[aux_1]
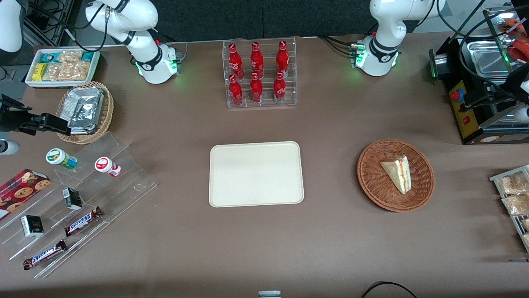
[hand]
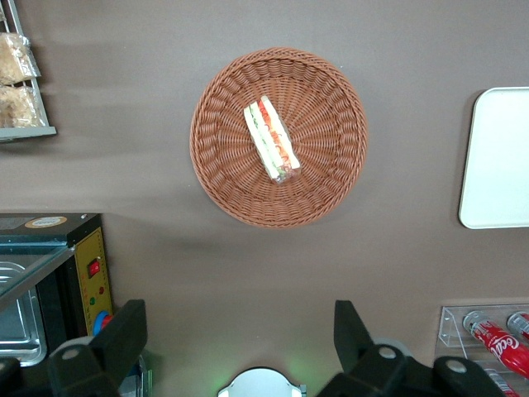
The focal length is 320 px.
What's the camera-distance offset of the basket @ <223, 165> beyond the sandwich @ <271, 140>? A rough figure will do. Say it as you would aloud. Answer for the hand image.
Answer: Nine centimetres
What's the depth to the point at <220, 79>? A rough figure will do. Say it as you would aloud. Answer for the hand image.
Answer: Fifty centimetres
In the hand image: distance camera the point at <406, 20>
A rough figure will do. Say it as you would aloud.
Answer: Fifty-three centimetres
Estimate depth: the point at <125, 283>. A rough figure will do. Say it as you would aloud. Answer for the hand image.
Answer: Sixty-four centimetres
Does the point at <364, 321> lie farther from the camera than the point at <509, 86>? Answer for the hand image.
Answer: Yes
